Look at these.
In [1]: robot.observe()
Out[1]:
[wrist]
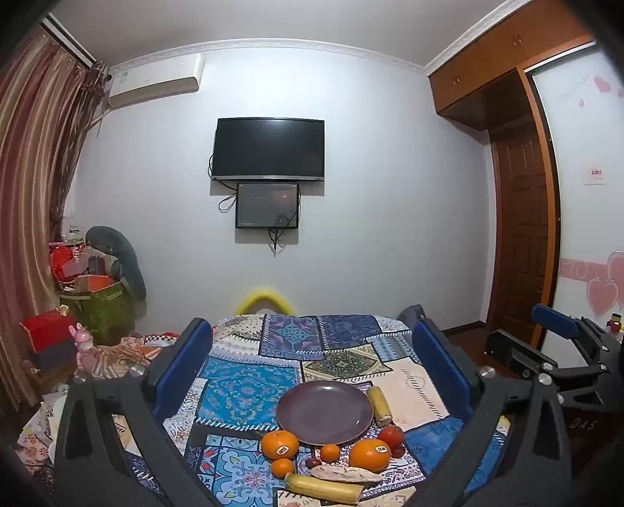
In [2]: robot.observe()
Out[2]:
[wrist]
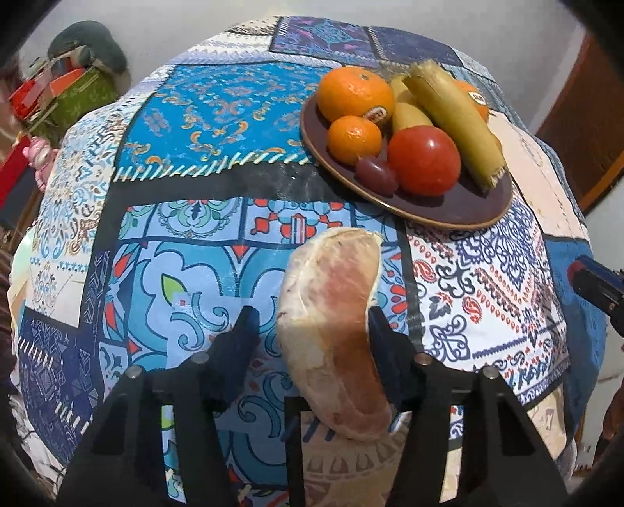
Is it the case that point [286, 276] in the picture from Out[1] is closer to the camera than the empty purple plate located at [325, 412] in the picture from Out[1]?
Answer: Nope
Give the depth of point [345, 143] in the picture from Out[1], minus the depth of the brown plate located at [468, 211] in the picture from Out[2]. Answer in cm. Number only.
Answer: 144
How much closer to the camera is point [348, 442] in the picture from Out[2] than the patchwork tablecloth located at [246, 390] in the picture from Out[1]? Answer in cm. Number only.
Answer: 39
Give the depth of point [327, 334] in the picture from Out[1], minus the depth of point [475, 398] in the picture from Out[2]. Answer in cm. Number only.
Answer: 76
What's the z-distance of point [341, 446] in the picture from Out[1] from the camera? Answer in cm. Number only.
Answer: 32
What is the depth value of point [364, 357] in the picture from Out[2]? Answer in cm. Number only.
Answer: 9
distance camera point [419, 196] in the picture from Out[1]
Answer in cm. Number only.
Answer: 172
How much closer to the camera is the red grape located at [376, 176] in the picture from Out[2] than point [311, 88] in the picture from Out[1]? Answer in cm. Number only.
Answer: 137
